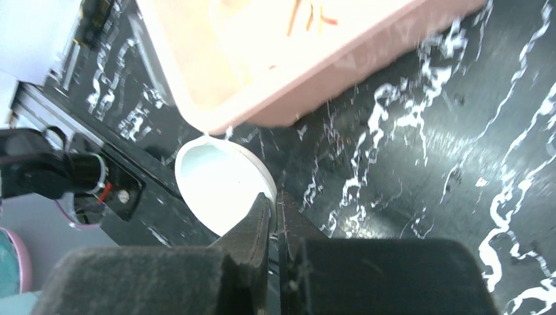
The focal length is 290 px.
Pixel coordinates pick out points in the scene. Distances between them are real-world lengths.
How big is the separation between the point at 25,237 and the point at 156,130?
37.9 centimetres

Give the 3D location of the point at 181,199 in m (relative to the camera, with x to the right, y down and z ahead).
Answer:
(-0.138, 0.056, 0.406)

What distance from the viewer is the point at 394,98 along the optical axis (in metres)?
0.295

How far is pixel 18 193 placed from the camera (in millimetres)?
352

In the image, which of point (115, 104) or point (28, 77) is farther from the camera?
point (28, 77)

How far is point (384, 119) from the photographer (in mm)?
298

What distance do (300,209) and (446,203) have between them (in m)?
0.149

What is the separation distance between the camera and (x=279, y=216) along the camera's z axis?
4.19 inches

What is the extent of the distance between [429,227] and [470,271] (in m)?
0.279

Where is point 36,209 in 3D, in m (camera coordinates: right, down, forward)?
(-0.466, 0.093, 0.540)

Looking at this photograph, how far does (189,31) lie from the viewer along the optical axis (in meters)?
0.280

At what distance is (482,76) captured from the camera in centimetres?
26.4

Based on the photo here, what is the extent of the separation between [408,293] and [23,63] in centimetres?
79.4

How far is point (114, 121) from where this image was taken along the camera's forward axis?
471 millimetres

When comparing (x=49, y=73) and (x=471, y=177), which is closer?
(x=471, y=177)

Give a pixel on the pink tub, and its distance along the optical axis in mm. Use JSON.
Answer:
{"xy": [340, 85], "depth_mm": 290}

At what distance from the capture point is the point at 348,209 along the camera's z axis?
1.010 ft

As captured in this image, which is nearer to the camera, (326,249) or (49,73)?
(326,249)

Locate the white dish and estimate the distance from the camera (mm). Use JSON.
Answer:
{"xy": [214, 180], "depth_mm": 163}
